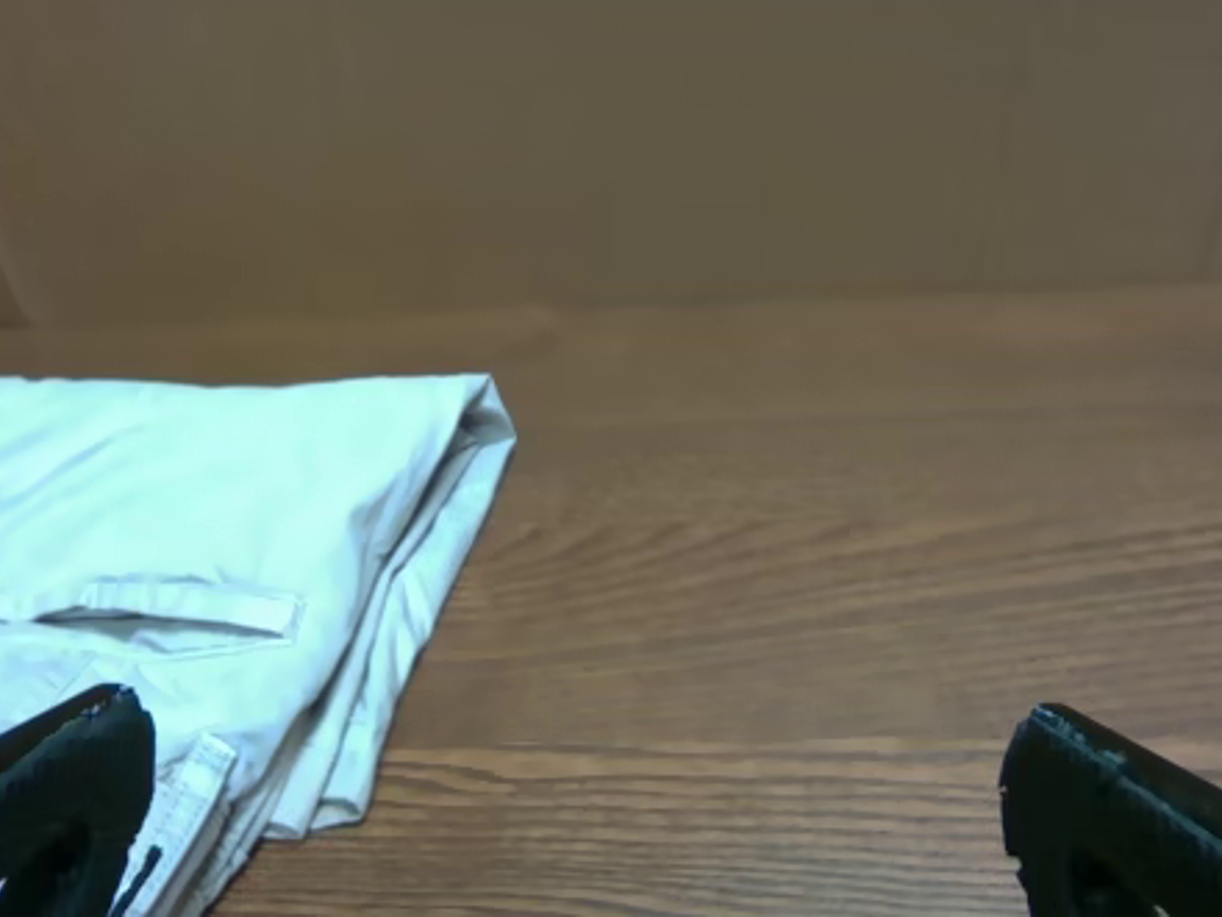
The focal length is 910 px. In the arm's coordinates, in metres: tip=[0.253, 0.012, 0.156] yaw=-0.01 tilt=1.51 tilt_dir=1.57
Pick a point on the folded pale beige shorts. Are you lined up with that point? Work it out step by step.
Folded pale beige shorts: pixel (112, 571)
Spot straight below the gripper: below the picture
Gap right in the picture ≈ -0.179 m
Gap up in the picture ≈ 0.188 m
Picture right, in the arm's axes = (cos(yaw), sin(yaw)) = (cos(-0.01), sin(-0.01)) = (1.000, -0.010)
Picture up, in the arm's axes = (-sin(yaw), cos(yaw)) = (0.010, 1.000)
Move = gap right × picture right + gap up × picture up = -0.179 × (1.000, -0.010) + 0.188 × (0.010, 1.000) = (-0.177, 0.190) m
Goal = tip + move = (0.253, 0.012) + (-0.177, 0.190) = (0.076, 0.202) m
Length of the move = √((-0.177)² + 0.190²) = 0.260 m
Lined up (within 0.02 m)? 0.260 ≥ 0.02, so no
